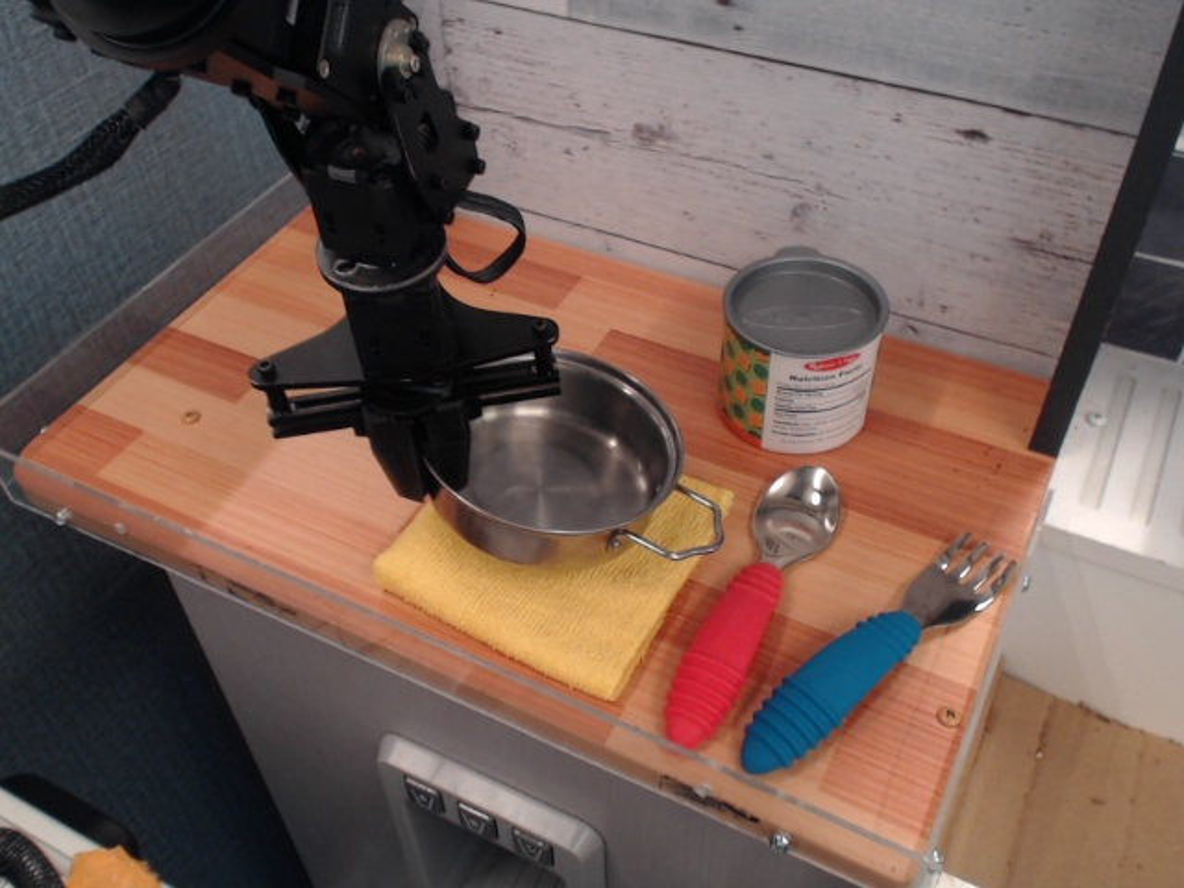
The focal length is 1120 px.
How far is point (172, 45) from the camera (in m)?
0.219
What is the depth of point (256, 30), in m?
0.243
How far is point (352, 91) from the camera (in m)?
0.276
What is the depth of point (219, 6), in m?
0.216
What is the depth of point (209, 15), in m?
0.220
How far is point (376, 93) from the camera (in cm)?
28.7
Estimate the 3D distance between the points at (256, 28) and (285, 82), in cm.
1.7
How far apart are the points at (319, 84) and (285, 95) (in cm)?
2.1
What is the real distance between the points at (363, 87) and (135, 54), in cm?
6.9
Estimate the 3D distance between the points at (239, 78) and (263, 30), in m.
0.023
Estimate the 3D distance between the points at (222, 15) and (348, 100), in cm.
6.0
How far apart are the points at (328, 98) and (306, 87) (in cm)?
1.1
